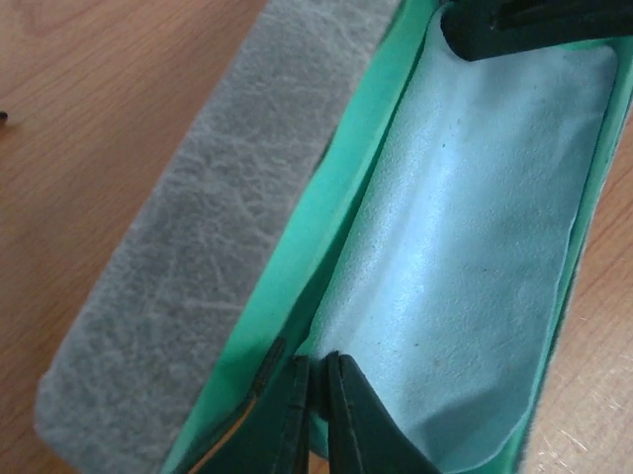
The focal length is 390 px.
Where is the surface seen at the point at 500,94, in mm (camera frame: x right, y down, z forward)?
(63, -49, 129)

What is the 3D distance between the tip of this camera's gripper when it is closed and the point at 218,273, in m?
0.04

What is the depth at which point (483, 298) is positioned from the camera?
0.12 meters

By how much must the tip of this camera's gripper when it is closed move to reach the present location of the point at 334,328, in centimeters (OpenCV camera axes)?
(0.4, -1.1, 0.7)

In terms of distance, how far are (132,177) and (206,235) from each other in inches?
2.16

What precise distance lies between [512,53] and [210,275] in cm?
12.3

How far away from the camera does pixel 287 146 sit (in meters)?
0.11

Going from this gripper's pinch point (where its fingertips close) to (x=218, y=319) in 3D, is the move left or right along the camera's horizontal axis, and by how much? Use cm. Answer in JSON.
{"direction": "left", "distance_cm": 2.4}

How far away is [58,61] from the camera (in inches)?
5.72

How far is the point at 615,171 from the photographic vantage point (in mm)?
134

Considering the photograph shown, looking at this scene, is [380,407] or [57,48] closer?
[380,407]

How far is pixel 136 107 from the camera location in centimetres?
14.0

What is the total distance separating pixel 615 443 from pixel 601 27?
0.387 ft

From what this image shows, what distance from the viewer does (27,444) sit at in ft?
0.37

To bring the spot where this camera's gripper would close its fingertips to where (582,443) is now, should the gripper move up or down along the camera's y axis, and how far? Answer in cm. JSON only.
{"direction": "down", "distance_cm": 2.5}

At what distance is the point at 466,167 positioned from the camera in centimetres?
12.5

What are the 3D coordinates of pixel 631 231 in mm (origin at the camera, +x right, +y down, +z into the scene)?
(107, -2, 128)

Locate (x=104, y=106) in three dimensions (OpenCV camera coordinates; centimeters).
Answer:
(-7.6, -4.8, 14.0)

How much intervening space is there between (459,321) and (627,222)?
0.234 ft

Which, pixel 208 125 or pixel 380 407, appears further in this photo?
pixel 208 125

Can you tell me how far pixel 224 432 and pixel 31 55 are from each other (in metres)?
0.15

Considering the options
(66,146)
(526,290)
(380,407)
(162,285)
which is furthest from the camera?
(66,146)

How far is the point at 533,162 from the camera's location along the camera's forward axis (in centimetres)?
12.5

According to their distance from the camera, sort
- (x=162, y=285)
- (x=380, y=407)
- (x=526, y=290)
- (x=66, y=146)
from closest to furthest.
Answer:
(x=380, y=407), (x=162, y=285), (x=526, y=290), (x=66, y=146)

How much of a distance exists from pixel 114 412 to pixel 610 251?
0.500ft

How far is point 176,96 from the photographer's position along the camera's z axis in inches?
5.57

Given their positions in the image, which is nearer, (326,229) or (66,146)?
(326,229)
